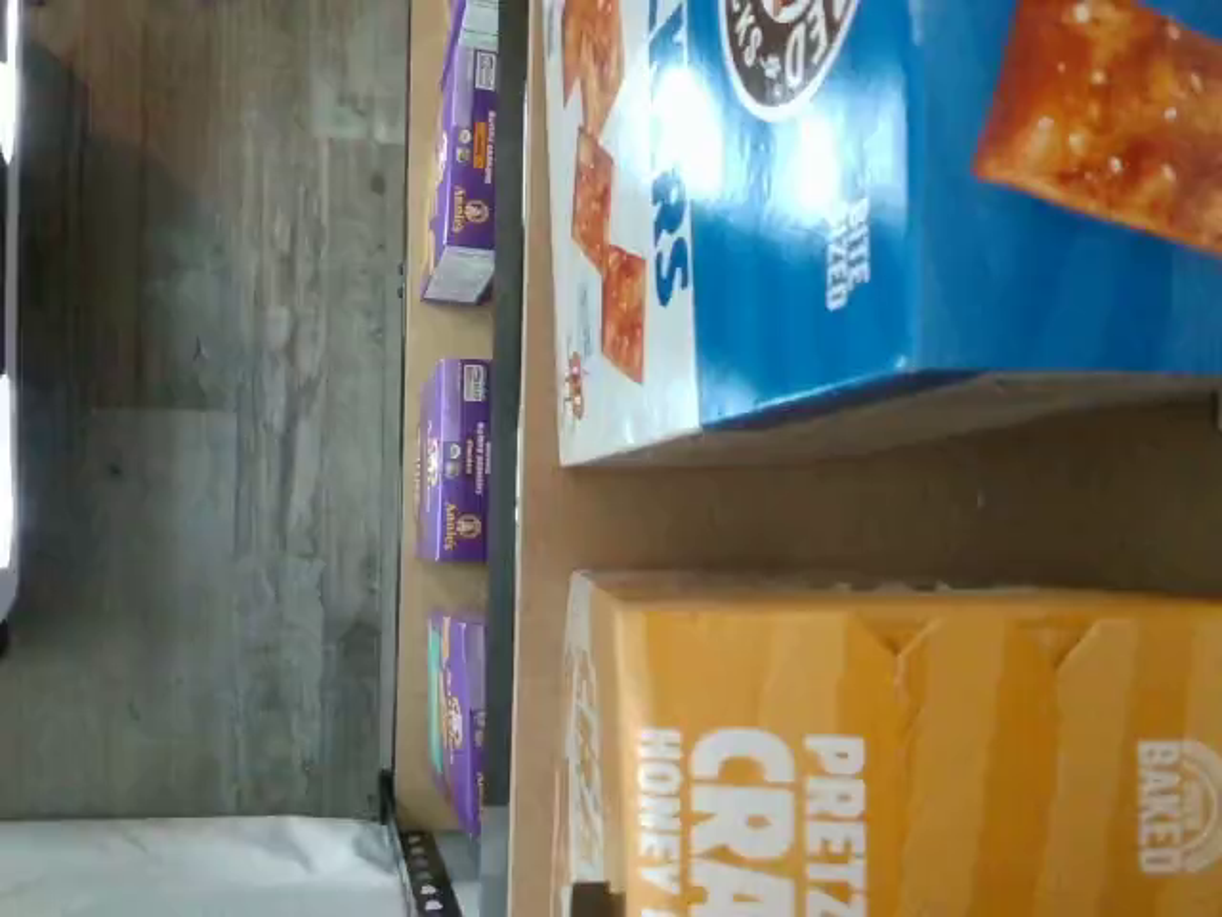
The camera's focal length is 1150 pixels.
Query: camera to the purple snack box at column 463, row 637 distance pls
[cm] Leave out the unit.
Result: 78.4
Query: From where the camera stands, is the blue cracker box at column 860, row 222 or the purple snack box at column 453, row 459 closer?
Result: blue cracker box
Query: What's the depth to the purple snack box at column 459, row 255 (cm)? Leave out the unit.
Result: 81.3
